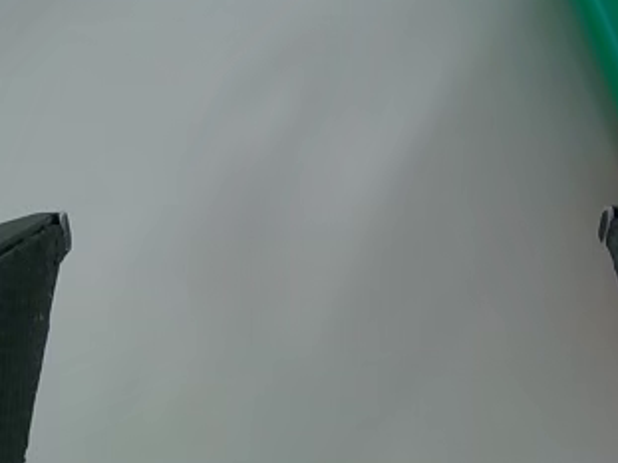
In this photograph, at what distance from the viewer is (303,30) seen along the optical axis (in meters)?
0.236

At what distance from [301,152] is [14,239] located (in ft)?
0.445

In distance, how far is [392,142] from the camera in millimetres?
219

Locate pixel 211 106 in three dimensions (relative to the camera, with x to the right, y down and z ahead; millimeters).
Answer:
(-27, -35, 220)

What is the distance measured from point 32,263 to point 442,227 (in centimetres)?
13.4

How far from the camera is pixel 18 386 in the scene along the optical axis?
0.085 meters

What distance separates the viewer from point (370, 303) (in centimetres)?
19.5

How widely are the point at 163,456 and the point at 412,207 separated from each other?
0.288 feet

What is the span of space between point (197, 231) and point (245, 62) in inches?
2.21

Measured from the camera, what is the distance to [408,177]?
0.213m

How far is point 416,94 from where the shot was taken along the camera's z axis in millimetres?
228

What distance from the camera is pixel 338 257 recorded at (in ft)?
0.660

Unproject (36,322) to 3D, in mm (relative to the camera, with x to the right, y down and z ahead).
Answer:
(-31, 10, 91)

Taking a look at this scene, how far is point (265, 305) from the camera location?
19.4 cm

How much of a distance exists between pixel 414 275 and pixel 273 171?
4.7cm

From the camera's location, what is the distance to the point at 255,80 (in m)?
0.225

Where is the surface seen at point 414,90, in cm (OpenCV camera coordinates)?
(3.1, -4.1, 22.8)
